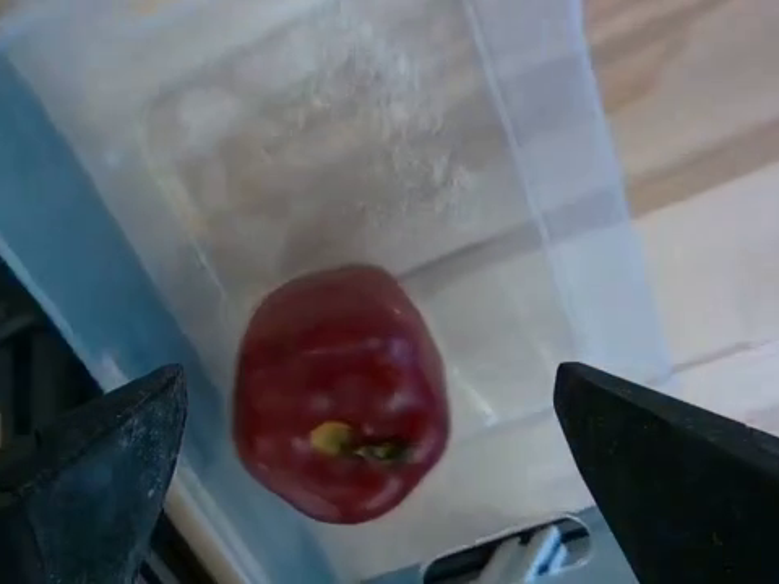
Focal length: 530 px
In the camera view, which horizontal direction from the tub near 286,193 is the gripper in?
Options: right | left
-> right
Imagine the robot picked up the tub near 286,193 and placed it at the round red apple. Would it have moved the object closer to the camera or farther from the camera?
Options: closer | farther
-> closer
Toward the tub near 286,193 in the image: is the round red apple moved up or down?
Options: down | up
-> up
